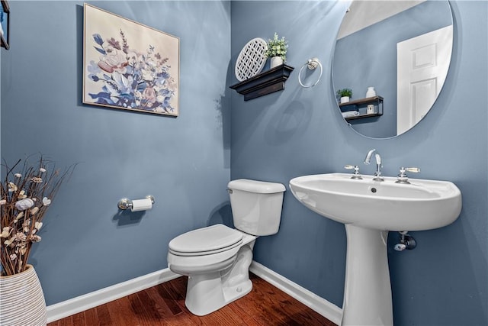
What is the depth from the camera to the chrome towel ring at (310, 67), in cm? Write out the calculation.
Edge pixels: (310, 58), (310, 87)
Physical span across the line of sight ≈ 17.2 cm
Apparent span = 87 − 58 = 29 px
Focal length ≈ 230 px
Distance from the camera = focal length × physical span ÷ apparent span = 230 × 17.2 ÷ 29 = 136.4 cm
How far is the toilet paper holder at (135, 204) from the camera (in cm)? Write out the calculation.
Edge pixels: (117, 206), (154, 202)
Physical span across the line of sight ≈ 24.0 cm
Apparent span = √((154 − 117)² + (206 − 202)²) = 37 px
Distance from the camera = focal length × physical span ÷ apparent span = 230 × 24.0 ÷ 37 = 149.2 cm
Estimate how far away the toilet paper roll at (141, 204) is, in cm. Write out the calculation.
Edge pixels: (131, 206), (152, 203)
Physical span across the line of sight ≈ 13.8 cm
Apparent span = √((152 − 131)² + (206 − 203)²) = 21 px
Distance from the camera = focal length × physical span ÷ apparent span = 230 × 13.8 ÷ 21 = 151.1 cm
